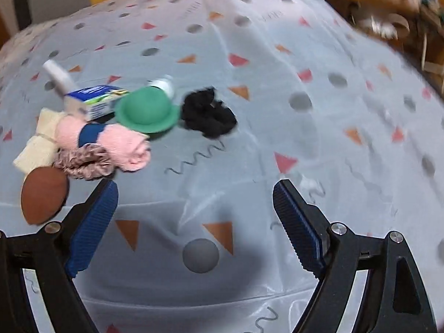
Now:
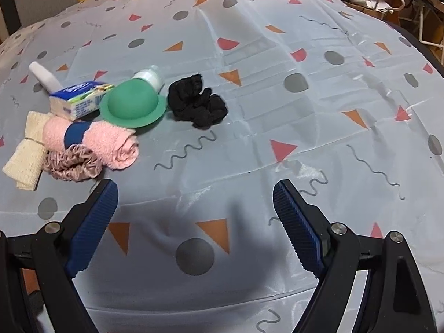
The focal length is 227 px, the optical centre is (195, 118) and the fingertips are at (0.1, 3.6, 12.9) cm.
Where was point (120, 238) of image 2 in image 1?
[129, 235]
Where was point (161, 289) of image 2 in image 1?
[167, 285]
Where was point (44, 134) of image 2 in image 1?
[57, 131]
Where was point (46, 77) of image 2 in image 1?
[62, 76]
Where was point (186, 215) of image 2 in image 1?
[194, 217]
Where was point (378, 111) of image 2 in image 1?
[376, 131]
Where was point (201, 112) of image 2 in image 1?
[211, 123]
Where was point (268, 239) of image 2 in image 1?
[269, 242]
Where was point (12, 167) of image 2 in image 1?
[23, 161]
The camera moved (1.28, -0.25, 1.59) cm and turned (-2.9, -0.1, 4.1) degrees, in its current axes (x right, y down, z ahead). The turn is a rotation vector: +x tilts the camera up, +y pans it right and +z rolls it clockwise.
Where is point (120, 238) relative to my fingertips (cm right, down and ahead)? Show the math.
Match in image 1: (129, 235)
Lens distortion: too large to triangulate
Depth ≈ 17.3 cm
Right of the camera ≈ -6.6 cm
Down from the camera ≈ 10.6 cm
From the fingertips = (right, down, depth) - fingertips = (-6.6, 10.6, 17.3) - (0.1, 3.6, 12.9) = (-6.7, 7.0, 4.4) cm
Between the fingers? no
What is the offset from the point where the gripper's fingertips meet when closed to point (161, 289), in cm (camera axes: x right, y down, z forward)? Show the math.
Match in image 1: (167, 285)
Lens distortion: too large to triangulate
Depth ≈ 13.9 cm
Right of the camera ≈ -2.6 cm
Down from the camera ≈ 13.5 cm
From the fingertips = (right, down, depth) - fingertips = (-2.6, 13.5, 13.9) - (0.1, 3.6, 12.9) = (-2.7, 9.9, 1.0) cm
Between the fingers? no
